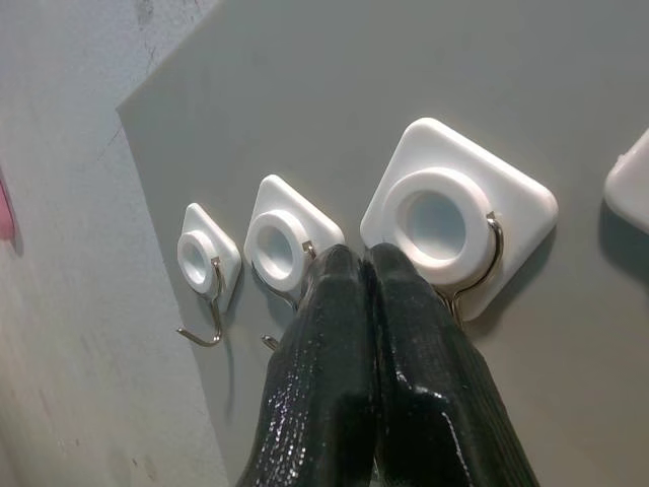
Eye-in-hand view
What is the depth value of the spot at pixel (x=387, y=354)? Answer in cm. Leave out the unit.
6.4

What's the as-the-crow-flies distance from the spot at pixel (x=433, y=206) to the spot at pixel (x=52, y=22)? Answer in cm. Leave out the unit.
30.0

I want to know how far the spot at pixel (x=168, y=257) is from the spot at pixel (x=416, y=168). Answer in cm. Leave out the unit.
16.0

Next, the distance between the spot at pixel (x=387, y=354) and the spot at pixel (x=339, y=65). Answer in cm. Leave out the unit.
8.7

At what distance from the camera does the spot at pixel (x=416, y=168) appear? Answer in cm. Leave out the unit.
10.5

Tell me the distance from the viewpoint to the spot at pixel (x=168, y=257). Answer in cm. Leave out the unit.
22.1

